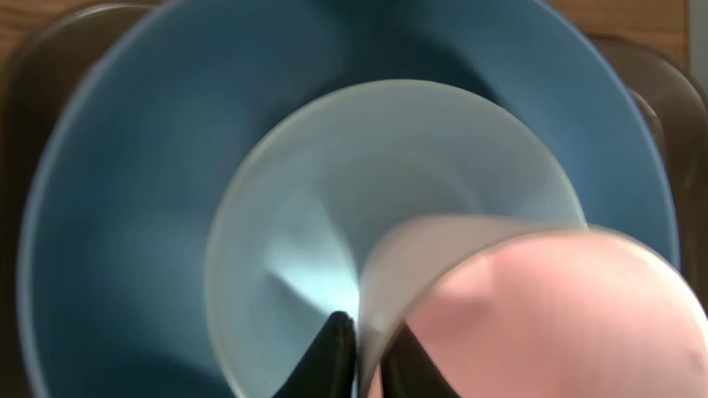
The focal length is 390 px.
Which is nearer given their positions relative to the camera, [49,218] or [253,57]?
[49,218]

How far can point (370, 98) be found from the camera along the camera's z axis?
0.388 ft

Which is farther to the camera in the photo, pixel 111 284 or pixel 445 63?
pixel 445 63

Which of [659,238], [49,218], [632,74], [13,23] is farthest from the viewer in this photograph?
[632,74]

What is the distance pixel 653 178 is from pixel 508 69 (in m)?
0.06

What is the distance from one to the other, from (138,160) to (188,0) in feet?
0.17

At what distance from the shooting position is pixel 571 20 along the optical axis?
0.604 feet

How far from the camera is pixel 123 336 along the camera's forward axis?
0.413ft

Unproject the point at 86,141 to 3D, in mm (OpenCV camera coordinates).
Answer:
(-76, -16, 110)

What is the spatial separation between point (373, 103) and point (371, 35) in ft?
0.14

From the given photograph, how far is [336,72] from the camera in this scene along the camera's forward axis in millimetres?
154

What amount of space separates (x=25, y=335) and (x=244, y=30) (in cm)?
10.7

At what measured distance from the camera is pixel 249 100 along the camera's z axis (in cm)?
14.6

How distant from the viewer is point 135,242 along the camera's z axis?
13.2cm

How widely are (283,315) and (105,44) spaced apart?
0.12 meters

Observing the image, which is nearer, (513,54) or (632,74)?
(513,54)

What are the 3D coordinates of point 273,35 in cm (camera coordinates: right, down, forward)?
(-2.8, -5.7, 13.4)

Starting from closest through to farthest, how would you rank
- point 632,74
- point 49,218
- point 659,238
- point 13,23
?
point 49,218
point 659,238
point 13,23
point 632,74

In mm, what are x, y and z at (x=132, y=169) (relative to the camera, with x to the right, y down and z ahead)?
(-72, -10, 127)

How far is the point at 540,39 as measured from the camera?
0.434 ft

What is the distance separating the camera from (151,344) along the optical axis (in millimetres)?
134

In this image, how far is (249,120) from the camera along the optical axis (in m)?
0.15

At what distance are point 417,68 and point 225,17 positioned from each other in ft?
0.25
